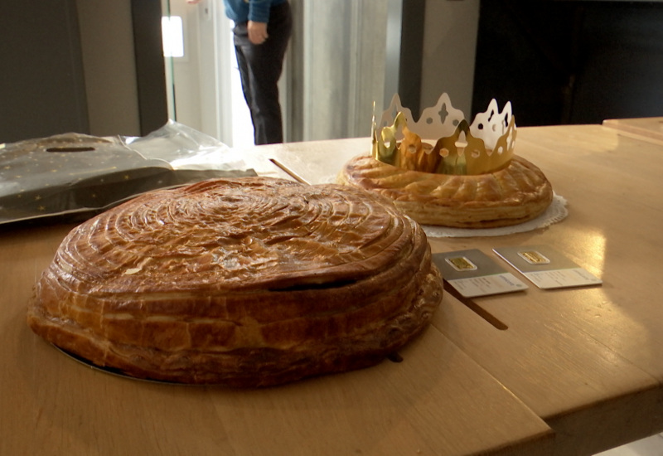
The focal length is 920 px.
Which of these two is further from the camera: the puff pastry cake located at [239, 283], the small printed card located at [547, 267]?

the small printed card

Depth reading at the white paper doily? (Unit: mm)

approx. 955 mm

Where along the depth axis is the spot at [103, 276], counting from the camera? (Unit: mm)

approx. 704 mm

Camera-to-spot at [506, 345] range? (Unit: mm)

approx. 727 mm

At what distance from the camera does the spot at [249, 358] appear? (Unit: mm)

approx. 674 mm

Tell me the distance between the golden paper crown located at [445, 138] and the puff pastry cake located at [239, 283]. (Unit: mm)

approx. 382 mm

